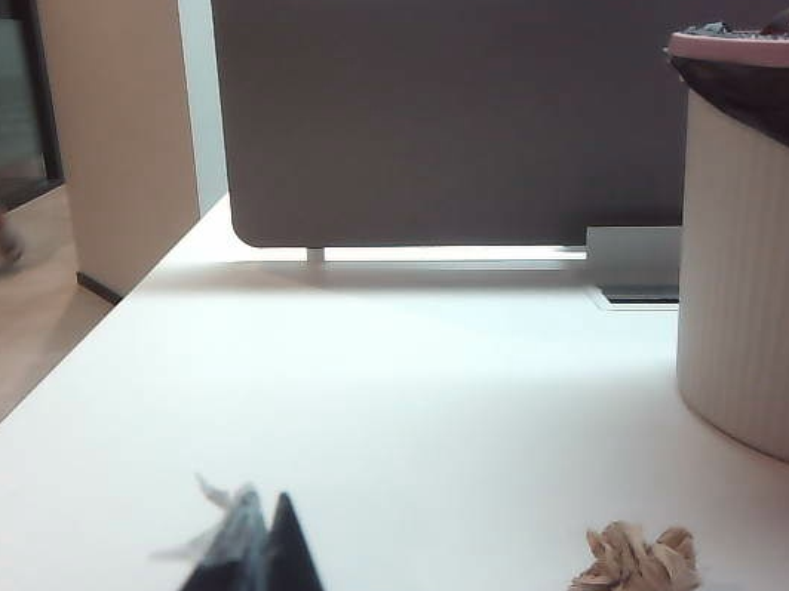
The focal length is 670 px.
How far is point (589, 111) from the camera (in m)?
0.749
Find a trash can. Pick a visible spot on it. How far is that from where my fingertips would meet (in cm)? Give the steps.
Where the fingertips would meet: at (268, 518), depth ~ 9.5 cm
Trash can: at (740, 279), depth ~ 42.6 cm
Forward = object depth - fingertip depth = 42.6 - 9.5 = 33.1 cm
Right of the fingertips ~ 26.5 cm
Down from the fingertips ~ -1.9 cm
Distance = sqrt(forward**2 + right**2 + down**2) = sqrt(33.1**2 + 26.5**2 + (-1.9)**2) = 42.4 cm
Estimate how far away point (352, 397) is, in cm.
53.1
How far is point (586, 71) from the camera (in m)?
0.735
